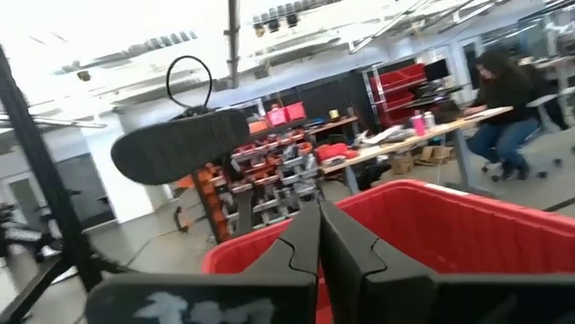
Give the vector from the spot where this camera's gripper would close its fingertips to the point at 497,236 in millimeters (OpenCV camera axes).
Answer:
(265, 77, 272)

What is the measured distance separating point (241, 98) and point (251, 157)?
2906 millimetres

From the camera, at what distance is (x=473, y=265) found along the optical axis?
0.449 meters

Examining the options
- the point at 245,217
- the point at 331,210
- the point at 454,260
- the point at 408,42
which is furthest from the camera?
the point at 408,42

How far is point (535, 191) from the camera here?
257.0 centimetres

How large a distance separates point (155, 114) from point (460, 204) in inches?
216.25

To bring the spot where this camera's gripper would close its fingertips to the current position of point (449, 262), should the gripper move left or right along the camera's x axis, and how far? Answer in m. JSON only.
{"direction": "right", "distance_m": 0.272}

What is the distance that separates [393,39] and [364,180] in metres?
3.004

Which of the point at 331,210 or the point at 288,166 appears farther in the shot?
the point at 288,166

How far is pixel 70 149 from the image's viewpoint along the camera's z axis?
4864mm

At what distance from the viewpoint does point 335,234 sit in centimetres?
7.9

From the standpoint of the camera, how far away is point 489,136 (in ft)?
9.525

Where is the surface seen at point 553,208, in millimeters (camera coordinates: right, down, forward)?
(2073, 346, 2256)

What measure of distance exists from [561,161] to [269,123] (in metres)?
3.001

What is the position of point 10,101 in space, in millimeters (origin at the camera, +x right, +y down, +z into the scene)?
(-584, -132, 607)

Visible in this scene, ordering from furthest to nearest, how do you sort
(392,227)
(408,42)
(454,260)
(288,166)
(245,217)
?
(408,42)
(288,166)
(245,217)
(392,227)
(454,260)

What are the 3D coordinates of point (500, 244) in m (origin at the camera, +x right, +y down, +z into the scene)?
(0.280, 0.106, 0.380)

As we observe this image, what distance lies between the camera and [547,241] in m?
0.312

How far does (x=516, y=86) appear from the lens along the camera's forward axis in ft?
8.836

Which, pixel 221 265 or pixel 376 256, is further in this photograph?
pixel 221 265

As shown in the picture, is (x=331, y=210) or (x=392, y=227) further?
(x=392, y=227)

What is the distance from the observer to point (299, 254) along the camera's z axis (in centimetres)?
6.6

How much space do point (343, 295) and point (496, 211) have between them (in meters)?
0.399

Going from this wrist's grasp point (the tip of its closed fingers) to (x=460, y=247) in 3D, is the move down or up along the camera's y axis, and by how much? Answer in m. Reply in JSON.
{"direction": "down", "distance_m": 0.115}

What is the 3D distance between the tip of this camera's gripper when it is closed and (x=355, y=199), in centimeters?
51.6

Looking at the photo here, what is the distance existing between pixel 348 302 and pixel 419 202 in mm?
530

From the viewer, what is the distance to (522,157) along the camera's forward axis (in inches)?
107.23
